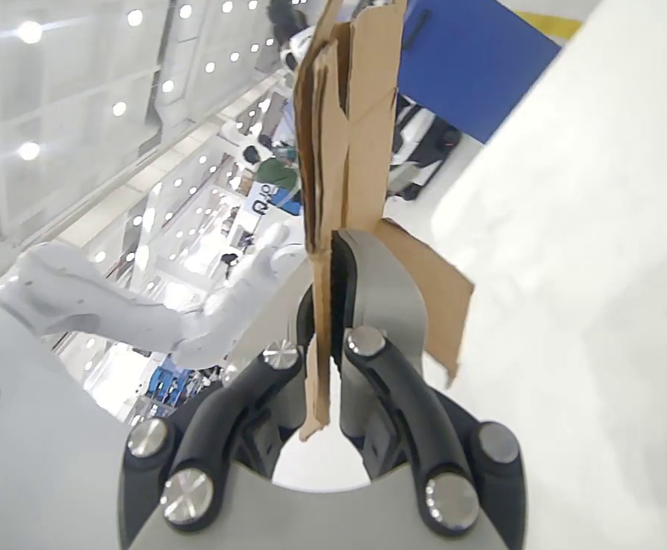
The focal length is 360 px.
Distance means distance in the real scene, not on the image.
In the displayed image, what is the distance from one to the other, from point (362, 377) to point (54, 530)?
42.4 centimetres

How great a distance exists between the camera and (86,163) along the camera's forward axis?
490.8 centimetres

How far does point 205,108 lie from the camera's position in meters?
6.558

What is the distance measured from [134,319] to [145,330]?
0.100ft

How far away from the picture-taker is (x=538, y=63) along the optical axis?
119.7 cm

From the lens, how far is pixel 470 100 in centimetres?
129.1

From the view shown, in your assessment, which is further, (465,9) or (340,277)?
(465,9)

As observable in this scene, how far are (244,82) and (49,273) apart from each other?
24.248 feet

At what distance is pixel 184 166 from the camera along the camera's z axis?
6289mm

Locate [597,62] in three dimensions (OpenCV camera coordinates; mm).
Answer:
(344, -274, 453)

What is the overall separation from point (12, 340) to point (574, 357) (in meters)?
0.553

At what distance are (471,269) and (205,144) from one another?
269.09 inches

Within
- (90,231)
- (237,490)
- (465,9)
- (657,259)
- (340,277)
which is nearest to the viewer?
(237,490)

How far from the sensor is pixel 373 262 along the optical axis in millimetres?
108

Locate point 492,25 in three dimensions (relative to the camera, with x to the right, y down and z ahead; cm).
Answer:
(51.6, -79.6, 111.3)

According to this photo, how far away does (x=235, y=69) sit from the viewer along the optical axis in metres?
6.529

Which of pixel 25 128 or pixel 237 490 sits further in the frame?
pixel 25 128

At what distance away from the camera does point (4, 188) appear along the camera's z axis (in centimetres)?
391.2

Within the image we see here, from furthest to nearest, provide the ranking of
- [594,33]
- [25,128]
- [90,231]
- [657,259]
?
1. [90,231]
2. [25,128]
3. [594,33]
4. [657,259]

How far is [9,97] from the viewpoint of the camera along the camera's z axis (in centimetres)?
344.1

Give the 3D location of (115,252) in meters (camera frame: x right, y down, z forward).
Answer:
(-3.626, -0.360, 5.813)

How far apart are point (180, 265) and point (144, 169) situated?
1.760 m

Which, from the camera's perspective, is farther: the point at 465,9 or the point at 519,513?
the point at 465,9
